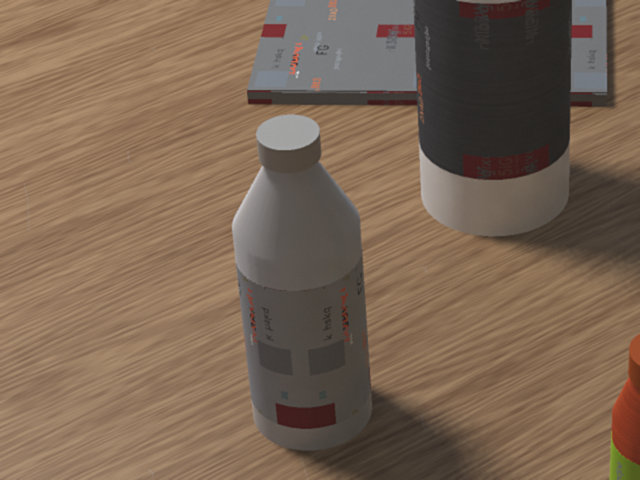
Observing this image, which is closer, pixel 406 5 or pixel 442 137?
pixel 442 137

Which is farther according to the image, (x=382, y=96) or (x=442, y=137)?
(x=382, y=96)

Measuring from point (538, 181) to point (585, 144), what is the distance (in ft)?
0.32

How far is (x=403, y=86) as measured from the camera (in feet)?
4.10

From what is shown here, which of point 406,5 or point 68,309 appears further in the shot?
point 406,5

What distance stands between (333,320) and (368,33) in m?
0.39

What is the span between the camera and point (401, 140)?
1.22 m

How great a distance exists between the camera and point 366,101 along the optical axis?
125.1 centimetres

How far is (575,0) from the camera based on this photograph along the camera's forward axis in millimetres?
1321

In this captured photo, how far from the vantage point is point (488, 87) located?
107.2cm

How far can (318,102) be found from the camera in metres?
1.26

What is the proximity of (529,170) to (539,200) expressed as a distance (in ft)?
0.08

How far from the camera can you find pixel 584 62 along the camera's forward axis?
125.8 cm

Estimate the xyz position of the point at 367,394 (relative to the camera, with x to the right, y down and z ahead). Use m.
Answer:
(0.024, 0.079, 1.003)

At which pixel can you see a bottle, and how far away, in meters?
(302,294), 0.937 meters

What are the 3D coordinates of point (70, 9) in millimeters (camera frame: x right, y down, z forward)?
(-176, -162, 1376)

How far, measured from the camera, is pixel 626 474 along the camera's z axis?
0.88 m

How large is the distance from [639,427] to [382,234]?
12.31 inches
